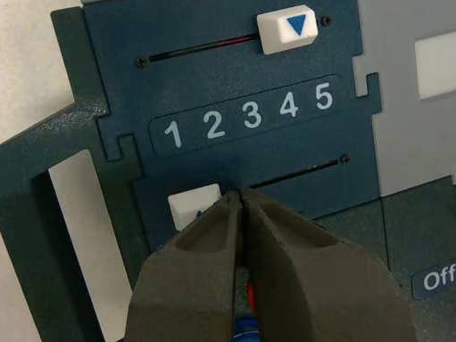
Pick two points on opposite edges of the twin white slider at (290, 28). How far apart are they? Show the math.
True span: about 1.9 cm
Endpoints: (260, 35), (316, 23)
Span in the image = sqrt((316 - 260)^2 + (35 - 23)^2) = 57 px
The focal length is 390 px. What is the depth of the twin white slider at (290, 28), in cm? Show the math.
Distance = focal length * true span / span in the image = 390 * 1.9 / 57 = 13.0 cm
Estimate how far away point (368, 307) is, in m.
0.070
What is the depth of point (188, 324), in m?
0.069
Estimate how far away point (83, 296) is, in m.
0.154
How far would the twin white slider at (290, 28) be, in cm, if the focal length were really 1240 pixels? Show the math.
Distance = focal length * true span / span in the image = 1240 * 1.9 / 57 = 41.3 cm
